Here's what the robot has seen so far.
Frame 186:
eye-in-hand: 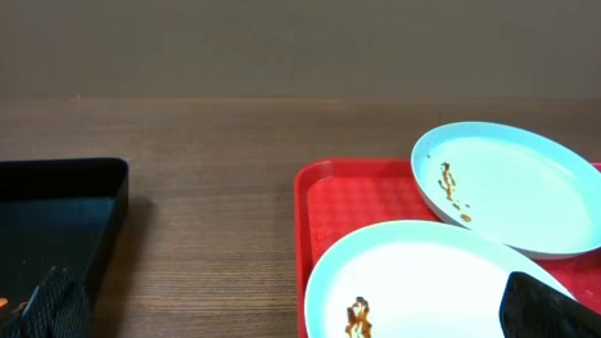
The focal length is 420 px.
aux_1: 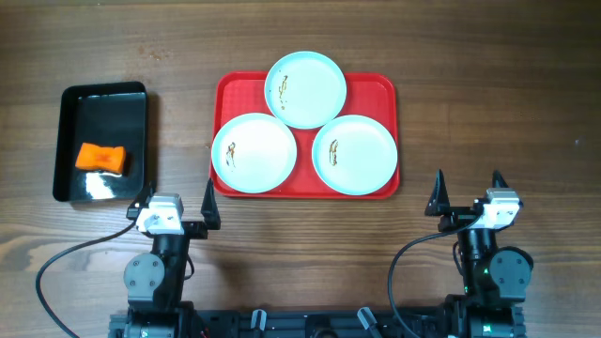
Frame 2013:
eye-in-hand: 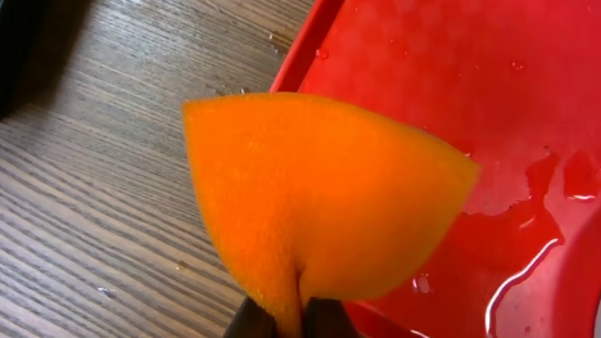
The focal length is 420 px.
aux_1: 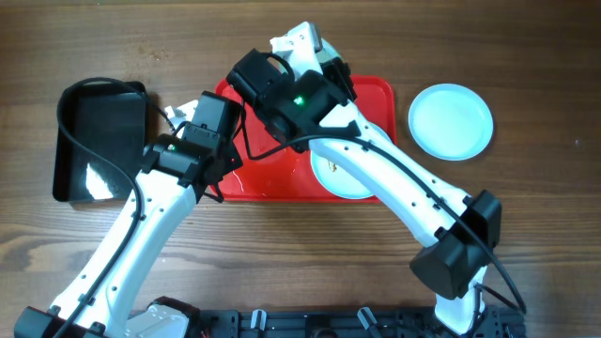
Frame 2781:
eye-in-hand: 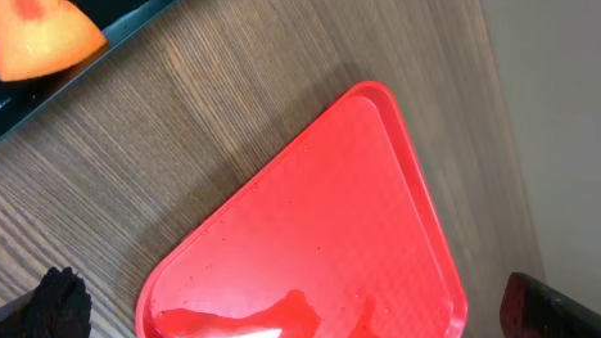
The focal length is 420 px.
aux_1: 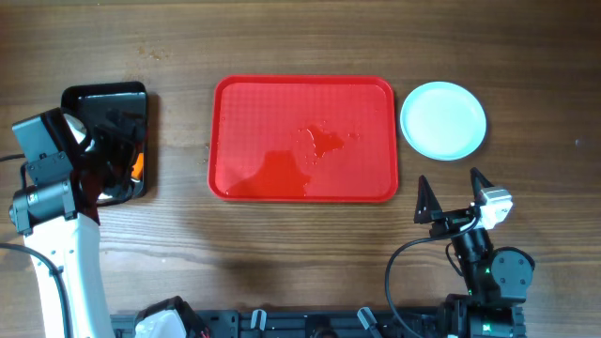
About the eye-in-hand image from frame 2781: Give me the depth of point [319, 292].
40.3 cm
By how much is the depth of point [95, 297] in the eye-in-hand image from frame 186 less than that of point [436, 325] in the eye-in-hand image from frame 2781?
25.5 cm
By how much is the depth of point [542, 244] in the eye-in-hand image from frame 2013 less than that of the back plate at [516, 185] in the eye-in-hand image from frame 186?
16.6 cm
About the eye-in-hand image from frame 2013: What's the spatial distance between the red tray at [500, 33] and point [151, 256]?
24.3 cm
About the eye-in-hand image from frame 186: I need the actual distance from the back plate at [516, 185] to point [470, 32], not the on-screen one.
26.2 cm
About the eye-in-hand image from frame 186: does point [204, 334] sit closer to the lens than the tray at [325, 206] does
yes
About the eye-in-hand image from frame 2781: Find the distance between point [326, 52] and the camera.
36.1 cm
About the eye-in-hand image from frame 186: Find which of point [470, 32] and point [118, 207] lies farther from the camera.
point [470, 32]
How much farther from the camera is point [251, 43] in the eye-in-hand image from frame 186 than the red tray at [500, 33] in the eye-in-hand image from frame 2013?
32.4 cm
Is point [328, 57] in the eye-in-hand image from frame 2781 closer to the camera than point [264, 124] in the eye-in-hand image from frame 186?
yes
